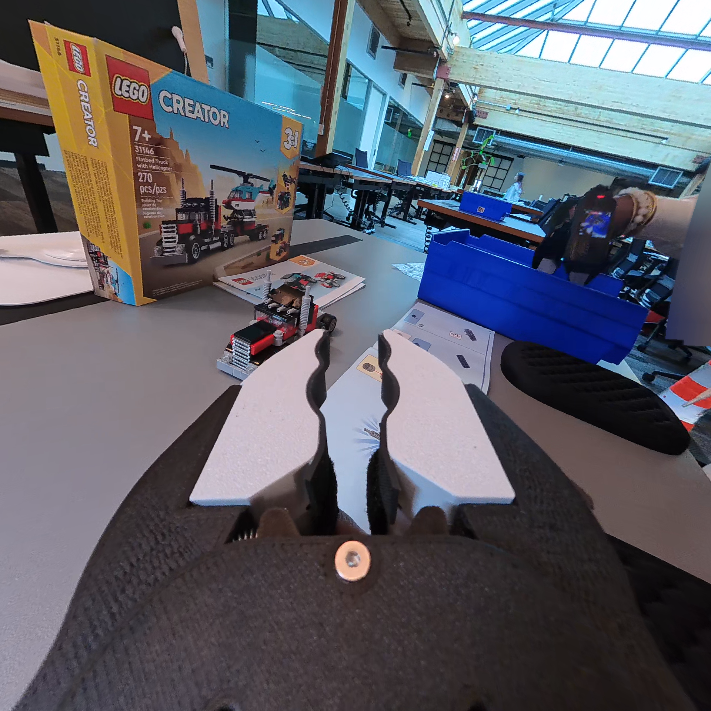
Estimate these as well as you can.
Guess how far the surface at [315, 176] is from the lens. Measure in feet. Round it. Digits only.
Answer:
8
Guess how far the surface at [247, 74] is from the lens. Measure in feet. Round it. Digits only.
Answer:
14
Measured from the camera, is the open instruction sheet at [441, 347] farther than the grey table at [96, 404]? Reply YES or NO.
Answer:
YES
